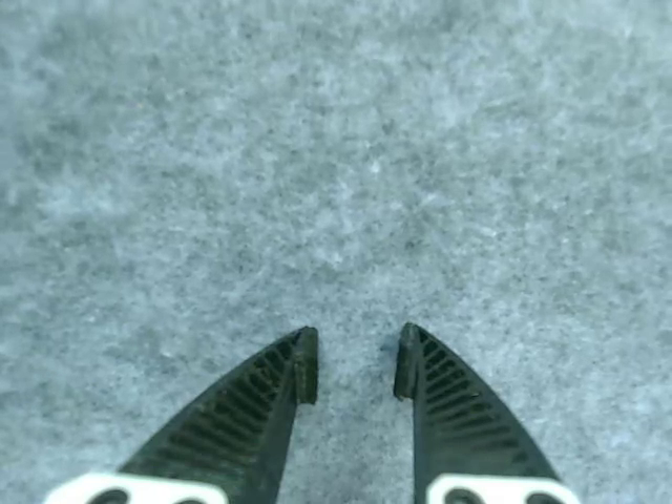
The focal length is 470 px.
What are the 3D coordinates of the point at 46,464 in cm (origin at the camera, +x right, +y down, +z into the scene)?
(-7.6, 5.3, 11.8)

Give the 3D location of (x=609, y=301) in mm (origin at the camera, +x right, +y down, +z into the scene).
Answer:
(70, 13, 128)

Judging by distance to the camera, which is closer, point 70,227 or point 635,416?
point 70,227

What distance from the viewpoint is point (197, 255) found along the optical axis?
11.6 cm

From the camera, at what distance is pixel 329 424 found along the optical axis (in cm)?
12.4

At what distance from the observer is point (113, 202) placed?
11.3 centimetres

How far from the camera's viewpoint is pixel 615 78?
0.390 feet

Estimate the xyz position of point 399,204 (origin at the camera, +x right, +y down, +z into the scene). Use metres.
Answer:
(0.013, -0.012, 0.119)

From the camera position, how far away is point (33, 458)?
0.118m

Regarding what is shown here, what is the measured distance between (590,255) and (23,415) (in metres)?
0.149

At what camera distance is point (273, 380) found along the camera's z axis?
10.0 centimetres

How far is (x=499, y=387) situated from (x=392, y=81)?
8.5 centimetres

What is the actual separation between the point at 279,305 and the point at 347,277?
0.018 metres

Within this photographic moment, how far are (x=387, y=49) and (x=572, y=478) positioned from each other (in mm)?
125

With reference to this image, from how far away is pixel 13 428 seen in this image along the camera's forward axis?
116 mm

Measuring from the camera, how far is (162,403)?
0.392 feet

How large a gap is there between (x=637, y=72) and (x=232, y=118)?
101 millimetres

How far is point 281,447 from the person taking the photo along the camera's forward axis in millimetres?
92

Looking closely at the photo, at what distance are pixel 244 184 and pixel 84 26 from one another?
5.0 cm

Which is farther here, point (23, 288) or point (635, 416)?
point (635, 416)
